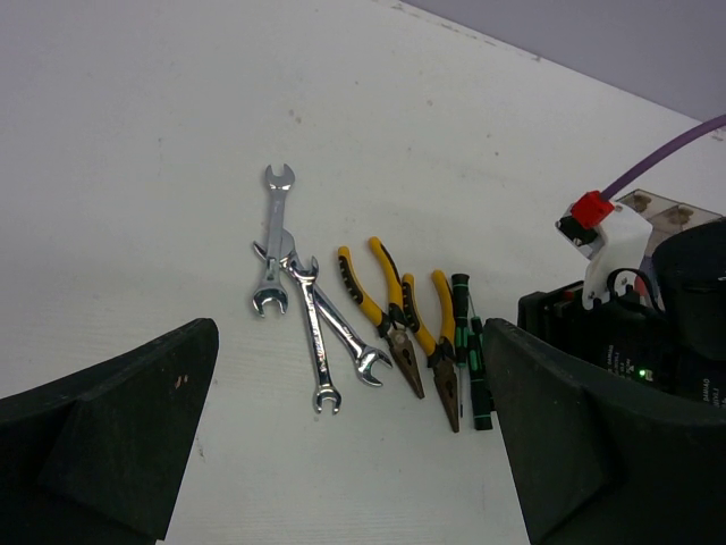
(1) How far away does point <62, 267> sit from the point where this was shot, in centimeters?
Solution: 34.9cm
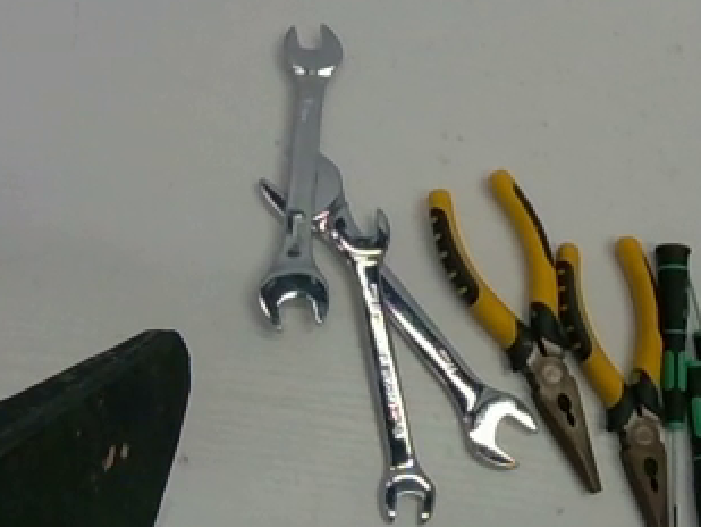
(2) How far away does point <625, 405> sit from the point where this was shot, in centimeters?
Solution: 42.1cm
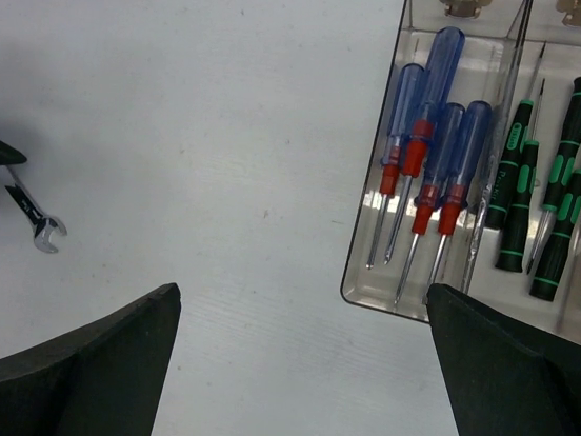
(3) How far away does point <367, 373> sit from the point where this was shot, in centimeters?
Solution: 32.8cm
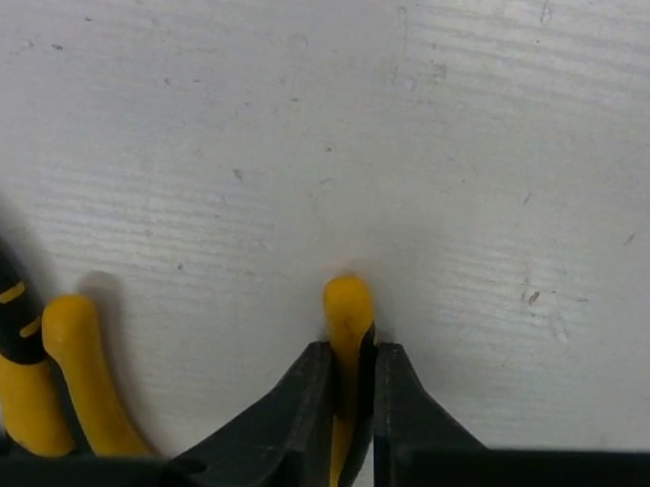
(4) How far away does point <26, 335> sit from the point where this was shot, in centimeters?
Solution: 13.5cm
